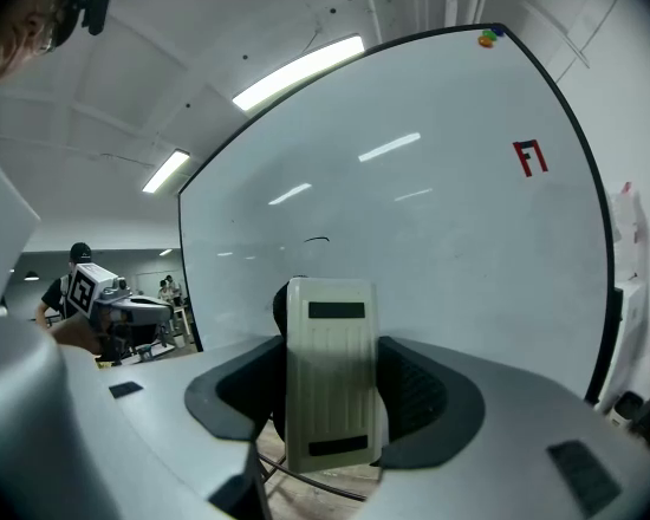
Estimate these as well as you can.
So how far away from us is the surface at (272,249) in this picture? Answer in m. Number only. 0.389
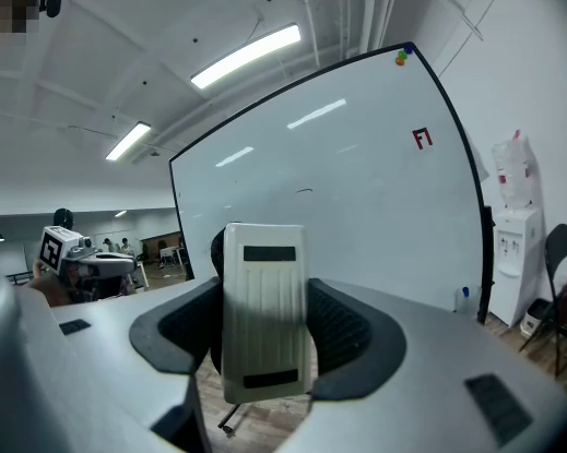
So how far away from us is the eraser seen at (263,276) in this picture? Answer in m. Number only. 0.094
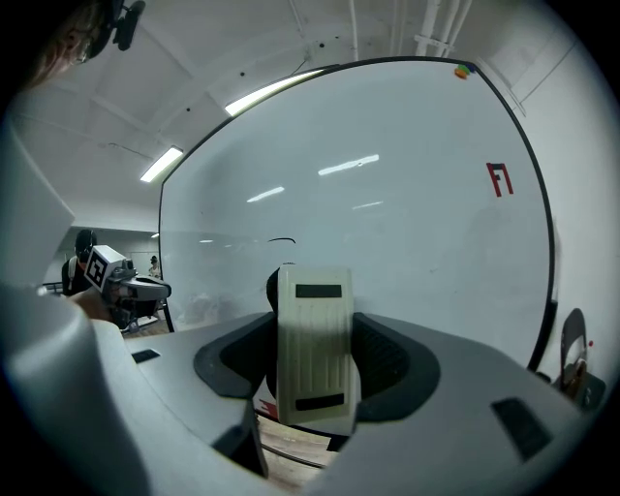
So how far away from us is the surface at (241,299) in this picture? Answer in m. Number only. 0.283
